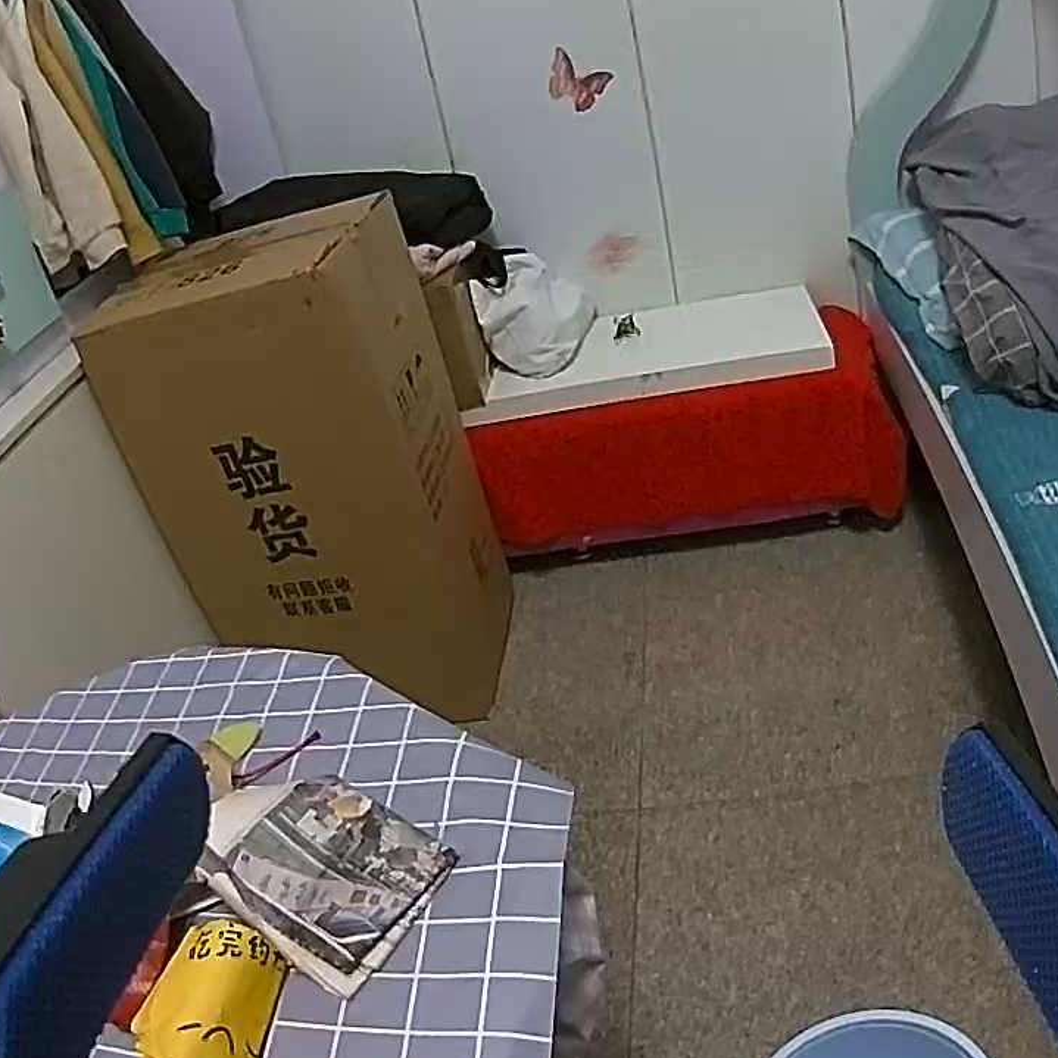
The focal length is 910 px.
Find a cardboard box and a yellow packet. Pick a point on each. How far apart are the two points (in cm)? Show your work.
Cardboard box: pixel (445, 299), depth ≈ 156.3 cm
Yellow packet: pixel (200, 1029), depth ≈ 35.3 cm
Gap in the image plane ≈ 58.3 cm
Depth gap = 156.3 − 35.3 = 121.0 cm
Straight-line distance = √(gap in the image plane² + depth gap²) = √(58.3² + 121.0²) = 134.3 cm
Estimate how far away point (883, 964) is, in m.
0.99
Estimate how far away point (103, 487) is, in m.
1.26
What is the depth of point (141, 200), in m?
1.32
